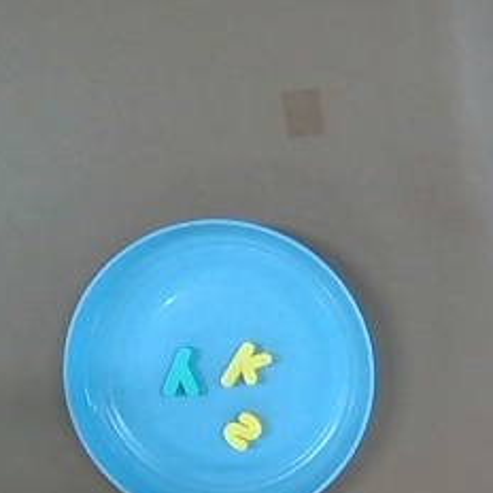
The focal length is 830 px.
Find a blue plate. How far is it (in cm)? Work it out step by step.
Position in the image: (166, 317)
Edge pixels: (64, 374), (372, 374)
Size in the image = 372 − 64 = 308 px
True size ≈ 19.6 cm
Depth = focal length × true size / size in the image = 830 × 19.6 / 308 = 52.8 cm
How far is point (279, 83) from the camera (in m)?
0.525
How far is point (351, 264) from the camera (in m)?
0.539
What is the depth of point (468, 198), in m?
0.534
